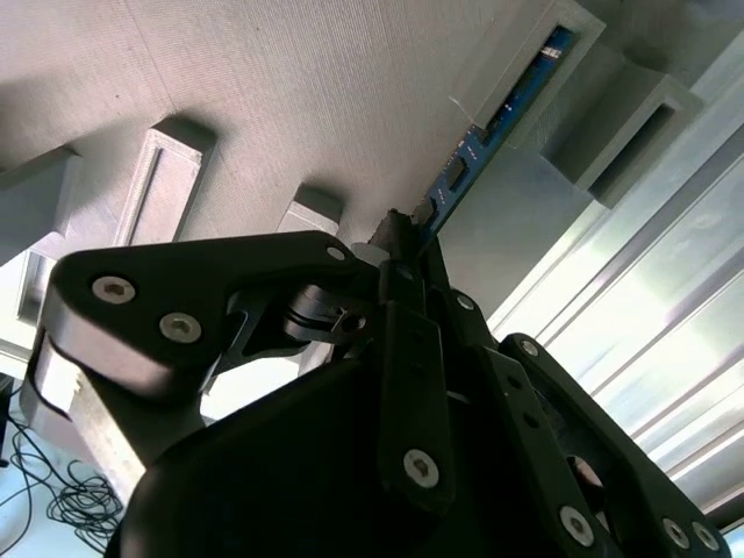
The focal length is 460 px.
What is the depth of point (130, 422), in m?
0.07
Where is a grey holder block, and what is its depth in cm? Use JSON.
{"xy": [644, 109], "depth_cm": 11.9}
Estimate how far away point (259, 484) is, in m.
0.06
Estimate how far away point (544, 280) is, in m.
0.18
